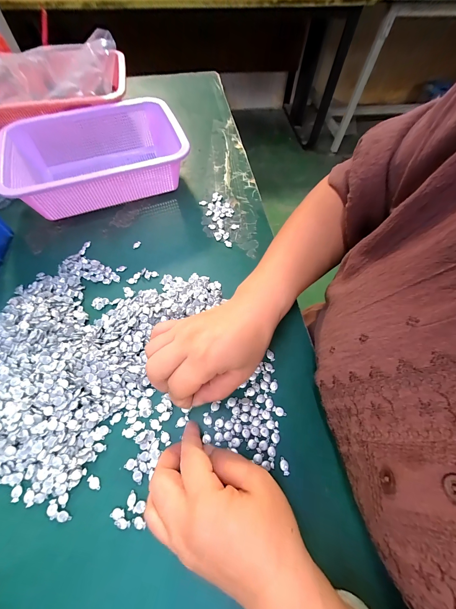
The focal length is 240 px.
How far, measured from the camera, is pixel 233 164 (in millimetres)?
450

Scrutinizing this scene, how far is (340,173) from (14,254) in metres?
0.442

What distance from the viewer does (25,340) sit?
10.08 inches

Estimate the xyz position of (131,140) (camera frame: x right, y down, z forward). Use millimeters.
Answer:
(-180, -304, 446)

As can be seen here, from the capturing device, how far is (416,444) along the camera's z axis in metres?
0.152

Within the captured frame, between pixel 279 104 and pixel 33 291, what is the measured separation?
2.544 metres

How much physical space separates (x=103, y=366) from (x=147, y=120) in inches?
16.86

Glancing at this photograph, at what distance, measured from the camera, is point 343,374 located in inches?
7.98

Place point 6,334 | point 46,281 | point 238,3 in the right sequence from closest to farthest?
point 6,334
point 46,281
point 238,3

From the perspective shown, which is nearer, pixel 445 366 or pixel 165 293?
pixel 445 366

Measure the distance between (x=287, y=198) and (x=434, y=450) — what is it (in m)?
1.677

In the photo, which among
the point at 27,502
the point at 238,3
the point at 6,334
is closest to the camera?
the point at 27,502

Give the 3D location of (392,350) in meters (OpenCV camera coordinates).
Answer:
(0.112, 0.031, 0.169)

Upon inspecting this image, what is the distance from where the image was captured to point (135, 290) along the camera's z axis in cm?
31.9

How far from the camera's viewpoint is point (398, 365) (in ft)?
0.546

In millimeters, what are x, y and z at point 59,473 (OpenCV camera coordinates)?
(-154, 153, 217)

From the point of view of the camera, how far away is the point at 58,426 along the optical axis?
0.229 meters

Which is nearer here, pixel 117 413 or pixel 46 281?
pixel 117 413

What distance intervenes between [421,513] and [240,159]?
51.6 cm

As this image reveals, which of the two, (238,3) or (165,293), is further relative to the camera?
(238,3)

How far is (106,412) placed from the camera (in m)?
0.243

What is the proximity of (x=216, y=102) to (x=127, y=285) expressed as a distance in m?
0.513

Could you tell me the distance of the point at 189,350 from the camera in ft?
0.627
